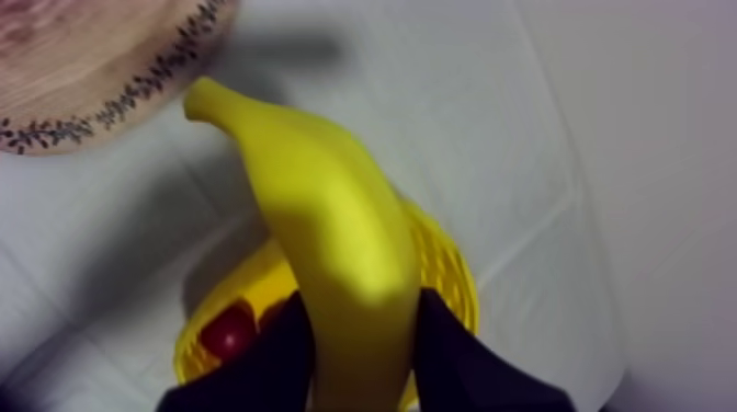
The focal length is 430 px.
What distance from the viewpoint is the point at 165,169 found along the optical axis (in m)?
0.301

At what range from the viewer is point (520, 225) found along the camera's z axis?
1.510ft

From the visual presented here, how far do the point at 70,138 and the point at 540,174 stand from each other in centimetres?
46.0

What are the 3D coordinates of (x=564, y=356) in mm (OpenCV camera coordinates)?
(267, 216, 551)

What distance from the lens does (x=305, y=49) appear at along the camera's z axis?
1.084ft

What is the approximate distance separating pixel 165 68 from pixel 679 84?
446mm

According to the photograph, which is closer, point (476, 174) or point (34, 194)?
point (34, 194)

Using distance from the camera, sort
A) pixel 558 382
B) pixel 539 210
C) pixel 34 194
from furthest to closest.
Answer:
pixel 558 382
pixel 539 210
pixel 34 194

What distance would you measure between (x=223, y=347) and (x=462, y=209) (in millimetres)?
260

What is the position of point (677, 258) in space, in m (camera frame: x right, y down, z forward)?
(0.370, 0.063, 0.436)

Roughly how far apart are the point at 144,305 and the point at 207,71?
0.647ft

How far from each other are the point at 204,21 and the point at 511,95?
307 mm

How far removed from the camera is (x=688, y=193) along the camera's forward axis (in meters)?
0.379

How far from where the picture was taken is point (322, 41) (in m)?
0.335

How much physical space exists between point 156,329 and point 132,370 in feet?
0.167

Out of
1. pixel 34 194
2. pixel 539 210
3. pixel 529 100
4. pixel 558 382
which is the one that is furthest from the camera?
pixel 558 382

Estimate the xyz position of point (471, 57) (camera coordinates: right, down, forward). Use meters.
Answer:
(0.089, -0.148, 0.395)

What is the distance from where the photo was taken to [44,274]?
267 mm

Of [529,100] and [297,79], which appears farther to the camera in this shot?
[529,100]

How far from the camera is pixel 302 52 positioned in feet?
1.081

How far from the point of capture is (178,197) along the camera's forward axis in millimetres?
309

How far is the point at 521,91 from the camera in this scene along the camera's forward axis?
428 millimetres

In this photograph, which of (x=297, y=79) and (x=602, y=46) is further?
(x=602, y=46)
